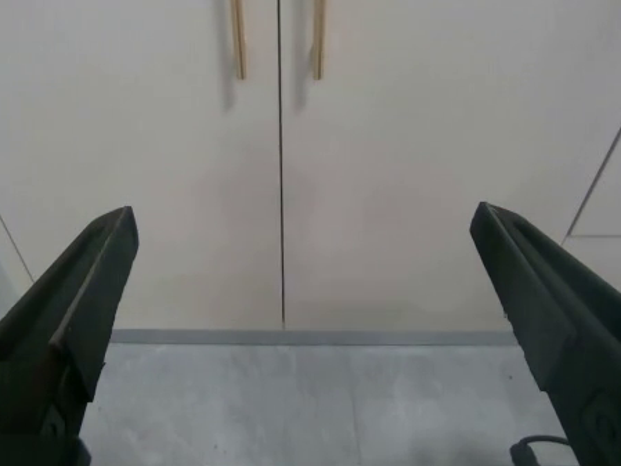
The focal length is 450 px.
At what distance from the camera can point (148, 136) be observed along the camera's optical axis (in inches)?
21.18

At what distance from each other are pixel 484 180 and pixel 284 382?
0.488m

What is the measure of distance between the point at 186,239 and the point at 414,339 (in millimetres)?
489

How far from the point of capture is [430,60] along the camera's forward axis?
0.501 metres

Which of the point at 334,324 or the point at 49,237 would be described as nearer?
the point at 49,237

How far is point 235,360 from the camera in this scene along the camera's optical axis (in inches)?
33.31

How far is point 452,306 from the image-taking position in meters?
0.757

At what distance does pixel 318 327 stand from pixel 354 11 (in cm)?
50.0

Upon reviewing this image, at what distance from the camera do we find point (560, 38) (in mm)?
495

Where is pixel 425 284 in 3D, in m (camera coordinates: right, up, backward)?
(0.178, -0.081, -0.722)

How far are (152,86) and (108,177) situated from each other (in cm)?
14.5

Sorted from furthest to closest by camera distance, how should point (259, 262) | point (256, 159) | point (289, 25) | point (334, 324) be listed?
point (334, 324)
point (259, 262)
point (256, 159)
point (289, 25)

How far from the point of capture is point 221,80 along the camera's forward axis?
0.502 m

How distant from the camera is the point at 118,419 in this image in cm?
74.4

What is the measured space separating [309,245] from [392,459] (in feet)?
1.231

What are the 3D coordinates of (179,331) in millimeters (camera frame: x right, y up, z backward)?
(-253, -189, -839)

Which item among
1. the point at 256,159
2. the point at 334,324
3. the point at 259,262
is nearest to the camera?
the point at 256,159

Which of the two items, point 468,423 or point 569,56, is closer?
point 569,56

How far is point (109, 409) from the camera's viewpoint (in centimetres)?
75.6

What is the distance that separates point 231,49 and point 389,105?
0.190m

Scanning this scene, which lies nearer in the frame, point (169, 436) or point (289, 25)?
point (289, 25)

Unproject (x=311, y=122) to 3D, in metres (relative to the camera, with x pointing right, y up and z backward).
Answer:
(0.000, 0.131, -0.540)

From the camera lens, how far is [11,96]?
0.497 m
